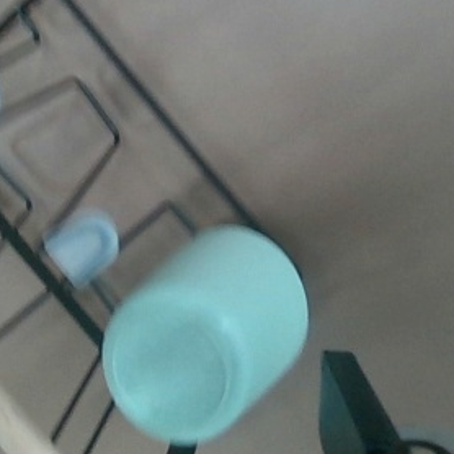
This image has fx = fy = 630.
check: width of the cup < 13 cm?
[A] Yes
[B] No
A
please estimate depth for the rack
[A] 10.4 cm
[B] 5.5 cm
[C] 37.1 cm
[D] 19.6 cm
C
what depth is the cup at
[A] 24.0 cm
[B] 36.2 cm
A
